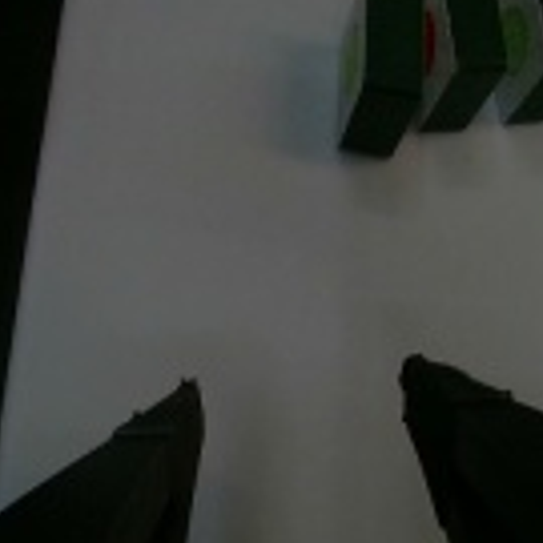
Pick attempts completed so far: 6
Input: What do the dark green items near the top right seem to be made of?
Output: They seem to be made of cardboard.
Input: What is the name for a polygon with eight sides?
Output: An octagon
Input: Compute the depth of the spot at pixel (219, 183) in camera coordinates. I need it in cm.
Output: 22.2 centimeters
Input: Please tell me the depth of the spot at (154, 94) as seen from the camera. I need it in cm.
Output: 22.7 centimeters
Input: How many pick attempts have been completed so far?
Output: 6 pick attempts
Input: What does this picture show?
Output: A dim view of a pale, flat surface with a row of dark green boxes at the top right and two dark gripper fingers at the bottom.
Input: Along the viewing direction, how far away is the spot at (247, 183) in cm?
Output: 22.4 centimeters
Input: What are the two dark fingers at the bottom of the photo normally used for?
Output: Gripping and picking up objects
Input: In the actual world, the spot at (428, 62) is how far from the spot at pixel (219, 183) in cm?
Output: 8.2 centimeters
